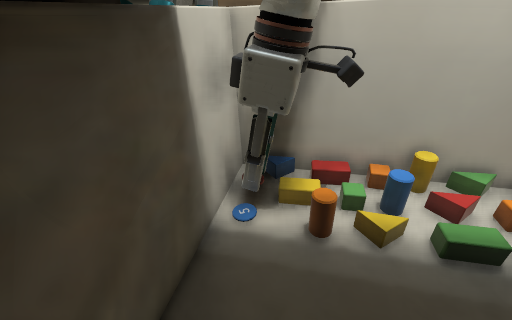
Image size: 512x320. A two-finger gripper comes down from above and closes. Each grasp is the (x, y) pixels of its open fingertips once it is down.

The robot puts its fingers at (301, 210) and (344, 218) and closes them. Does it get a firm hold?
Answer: Yes

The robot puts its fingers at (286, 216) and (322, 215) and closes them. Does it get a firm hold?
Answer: No

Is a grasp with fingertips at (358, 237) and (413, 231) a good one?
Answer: Yes

